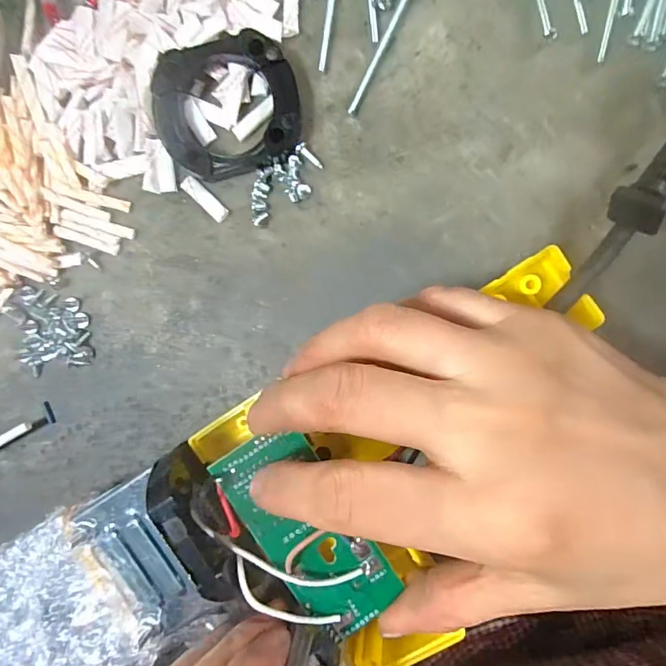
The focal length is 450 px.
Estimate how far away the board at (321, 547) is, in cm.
15.6
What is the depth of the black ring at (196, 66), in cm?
18.0
